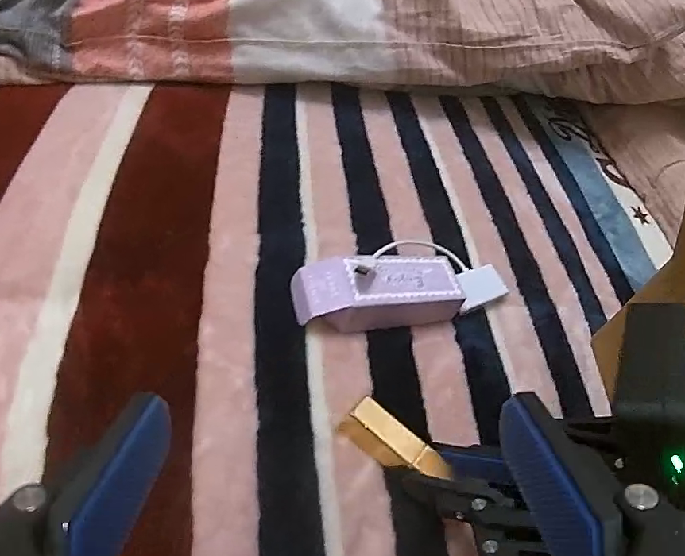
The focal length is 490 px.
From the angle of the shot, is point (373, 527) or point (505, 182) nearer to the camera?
point (373, 527)

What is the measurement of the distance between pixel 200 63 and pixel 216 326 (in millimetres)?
269

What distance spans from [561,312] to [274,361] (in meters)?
0.242

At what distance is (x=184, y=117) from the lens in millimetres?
382

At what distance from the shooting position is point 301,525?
214 millimetres

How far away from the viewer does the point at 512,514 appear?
18.3 cm

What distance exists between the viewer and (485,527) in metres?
0.184

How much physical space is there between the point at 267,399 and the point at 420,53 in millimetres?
382

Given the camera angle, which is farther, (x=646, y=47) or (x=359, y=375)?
(x=646, y=47)

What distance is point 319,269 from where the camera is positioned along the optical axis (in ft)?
0.969

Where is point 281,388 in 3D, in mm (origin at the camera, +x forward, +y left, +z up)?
(260, 33, -60)

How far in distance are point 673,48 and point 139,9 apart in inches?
25.92

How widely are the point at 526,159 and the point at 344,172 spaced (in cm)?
24.9

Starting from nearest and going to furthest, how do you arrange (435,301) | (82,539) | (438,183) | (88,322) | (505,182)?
1. (82,539)
2. (88,322)
3. (435,301)
4. (438,183)
5. (505,182)

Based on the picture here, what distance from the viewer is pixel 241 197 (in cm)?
34.3

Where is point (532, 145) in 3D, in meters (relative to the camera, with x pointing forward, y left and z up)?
(0.553, -0.235, 0.162)

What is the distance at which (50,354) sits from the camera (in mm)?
222

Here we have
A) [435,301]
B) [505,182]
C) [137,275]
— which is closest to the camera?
[137,275]

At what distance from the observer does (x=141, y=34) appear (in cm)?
37.6

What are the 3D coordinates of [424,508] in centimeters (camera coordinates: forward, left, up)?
(24.0, -4.5, -12.5)

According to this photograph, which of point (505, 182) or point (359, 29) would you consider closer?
point (359, 29)

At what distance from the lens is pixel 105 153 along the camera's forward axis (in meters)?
0.327

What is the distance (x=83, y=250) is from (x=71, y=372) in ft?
0.275
